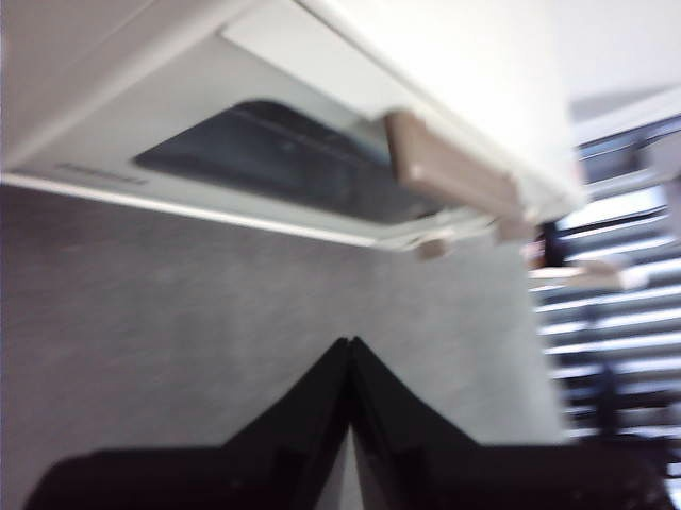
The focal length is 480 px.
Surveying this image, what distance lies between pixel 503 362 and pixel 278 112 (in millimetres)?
654

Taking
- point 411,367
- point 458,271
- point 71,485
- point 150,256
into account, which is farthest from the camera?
point 458,271

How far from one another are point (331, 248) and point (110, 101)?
294mm

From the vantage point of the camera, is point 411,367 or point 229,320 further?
point 411,367

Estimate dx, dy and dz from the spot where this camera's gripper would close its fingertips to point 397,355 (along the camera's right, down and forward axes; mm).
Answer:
(51, 77, 367)

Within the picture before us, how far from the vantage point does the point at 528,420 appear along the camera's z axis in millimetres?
775

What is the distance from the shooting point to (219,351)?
0.323 meters

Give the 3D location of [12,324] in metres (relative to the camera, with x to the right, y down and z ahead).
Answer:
(-0.160, 0.033, 0.230)

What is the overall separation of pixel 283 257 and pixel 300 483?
326mm

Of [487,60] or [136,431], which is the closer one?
[487,60]

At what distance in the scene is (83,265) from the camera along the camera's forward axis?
26.3 cm

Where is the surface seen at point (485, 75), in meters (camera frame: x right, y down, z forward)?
(0.064, -0.084, 0.225)

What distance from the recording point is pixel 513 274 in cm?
86.6

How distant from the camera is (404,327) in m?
0.524

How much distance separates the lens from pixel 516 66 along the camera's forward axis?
27.2cm

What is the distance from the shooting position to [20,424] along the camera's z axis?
0.225 meters

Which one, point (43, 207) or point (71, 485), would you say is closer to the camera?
point (71, 485)

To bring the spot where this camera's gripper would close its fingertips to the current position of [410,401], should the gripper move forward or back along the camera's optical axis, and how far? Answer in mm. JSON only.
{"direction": "back", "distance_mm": 39}

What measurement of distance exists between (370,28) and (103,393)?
22.8 centimetres

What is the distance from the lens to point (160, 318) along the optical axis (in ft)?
0.961

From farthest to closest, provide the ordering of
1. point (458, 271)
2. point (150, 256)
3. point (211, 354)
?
point (458, 271), point (211, 354), point (150, 256)

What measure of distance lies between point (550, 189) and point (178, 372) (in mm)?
267

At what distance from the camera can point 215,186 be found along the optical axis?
25.4 cm

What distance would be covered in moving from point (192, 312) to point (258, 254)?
7.6 cm

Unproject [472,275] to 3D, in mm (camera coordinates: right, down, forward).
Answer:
(183, 29, 711)

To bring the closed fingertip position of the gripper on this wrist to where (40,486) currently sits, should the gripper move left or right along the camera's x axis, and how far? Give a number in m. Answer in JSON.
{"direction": "left", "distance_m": 0.034}

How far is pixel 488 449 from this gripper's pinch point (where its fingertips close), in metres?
0.078
